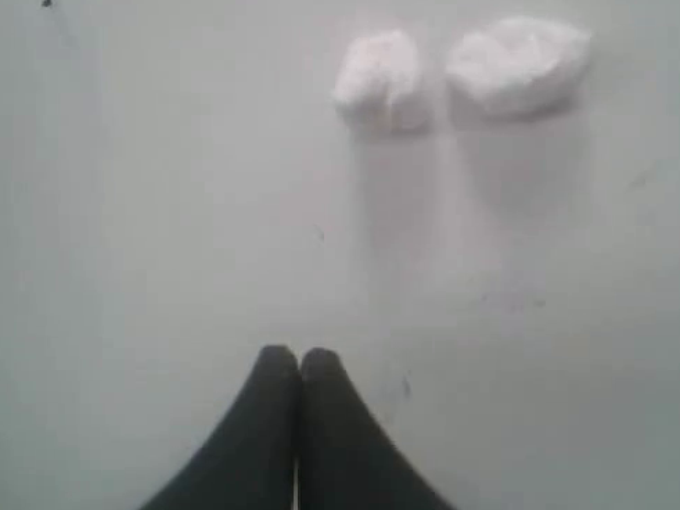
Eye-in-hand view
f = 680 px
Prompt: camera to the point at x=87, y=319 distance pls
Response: 18.3 centimeters

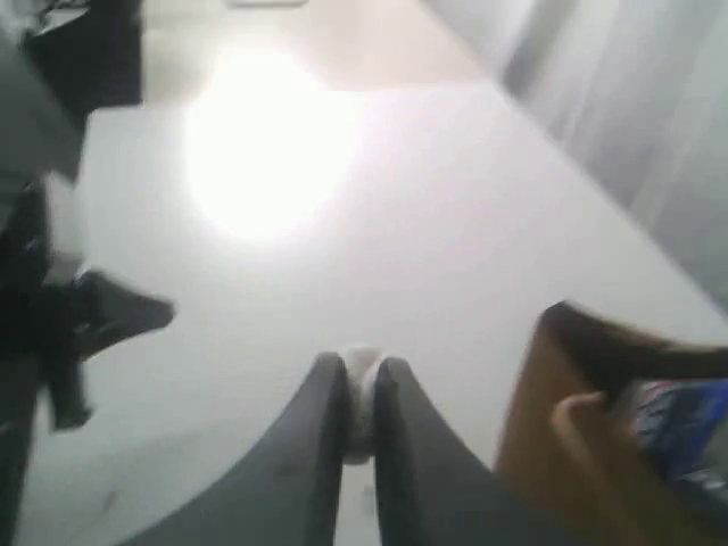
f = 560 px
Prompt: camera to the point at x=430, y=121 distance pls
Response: 100.0 centimeters

